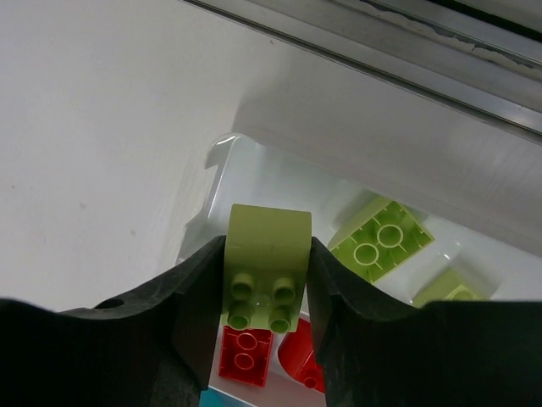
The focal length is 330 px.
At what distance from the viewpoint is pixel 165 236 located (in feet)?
0.729

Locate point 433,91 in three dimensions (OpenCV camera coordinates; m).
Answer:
(0.080, -0.057, 0.171)

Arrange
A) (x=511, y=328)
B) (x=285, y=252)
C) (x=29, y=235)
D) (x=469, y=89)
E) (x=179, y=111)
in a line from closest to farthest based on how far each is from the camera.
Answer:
(x=511, y=328) < (x=285, y=252) < (x=469, y=89) < (x=179, y=111) < (x=29, y=235)

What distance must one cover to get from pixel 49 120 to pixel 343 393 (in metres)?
0.234

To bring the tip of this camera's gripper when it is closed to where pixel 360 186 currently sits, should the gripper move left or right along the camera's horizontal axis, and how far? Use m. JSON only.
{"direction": "right", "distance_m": 0.051}

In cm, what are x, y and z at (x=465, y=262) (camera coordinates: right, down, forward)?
(10.7, 3.5, 18.8)

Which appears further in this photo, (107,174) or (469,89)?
(107,174)

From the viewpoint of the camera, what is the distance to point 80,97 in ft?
0.668

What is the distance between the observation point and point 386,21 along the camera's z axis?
0.166 m

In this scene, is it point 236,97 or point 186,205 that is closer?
point 236,97

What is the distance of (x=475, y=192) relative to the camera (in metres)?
0.176

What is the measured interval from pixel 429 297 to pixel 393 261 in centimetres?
3.8

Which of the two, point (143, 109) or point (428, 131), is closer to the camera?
point (428, 131)

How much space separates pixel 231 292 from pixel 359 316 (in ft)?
0.230

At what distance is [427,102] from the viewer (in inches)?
6.64

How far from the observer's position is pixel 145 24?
18.4 centimetres

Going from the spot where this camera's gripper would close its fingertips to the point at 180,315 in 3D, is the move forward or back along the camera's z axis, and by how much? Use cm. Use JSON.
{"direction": "back", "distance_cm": 7.3}

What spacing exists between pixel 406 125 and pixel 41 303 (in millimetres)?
296

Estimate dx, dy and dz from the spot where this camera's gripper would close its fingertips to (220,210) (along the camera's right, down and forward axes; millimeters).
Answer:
(-29, -13, 52)

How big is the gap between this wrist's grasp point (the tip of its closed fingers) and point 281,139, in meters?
0.065

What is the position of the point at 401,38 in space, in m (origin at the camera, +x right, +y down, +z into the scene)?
(0.063, -0.083, 0.168)

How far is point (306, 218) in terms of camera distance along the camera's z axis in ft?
0.425

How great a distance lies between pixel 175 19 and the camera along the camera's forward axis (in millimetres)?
181

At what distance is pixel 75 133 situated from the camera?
0.693 feet

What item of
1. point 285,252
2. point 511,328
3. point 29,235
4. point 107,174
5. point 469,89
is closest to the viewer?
point 511,328

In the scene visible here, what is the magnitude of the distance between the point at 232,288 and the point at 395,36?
0.146 m

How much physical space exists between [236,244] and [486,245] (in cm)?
14.6
